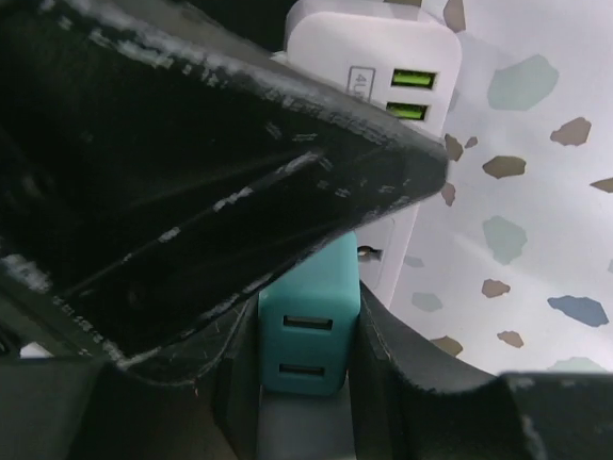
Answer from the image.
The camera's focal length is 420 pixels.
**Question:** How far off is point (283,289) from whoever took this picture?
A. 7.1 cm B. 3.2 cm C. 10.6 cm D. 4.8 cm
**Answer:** C

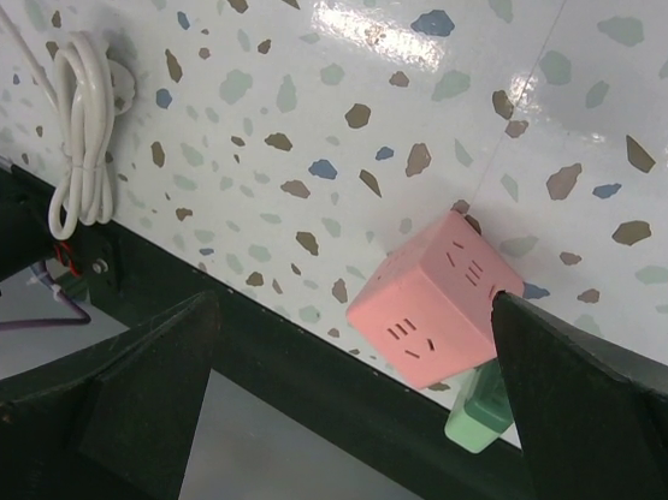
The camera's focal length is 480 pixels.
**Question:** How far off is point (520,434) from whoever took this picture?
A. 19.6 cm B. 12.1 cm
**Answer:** B

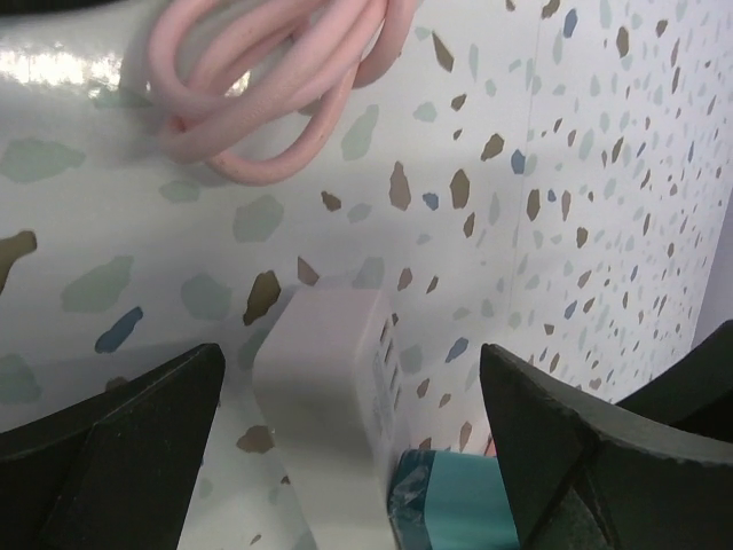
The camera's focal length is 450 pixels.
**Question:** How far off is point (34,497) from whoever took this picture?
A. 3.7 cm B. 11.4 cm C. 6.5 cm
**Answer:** C

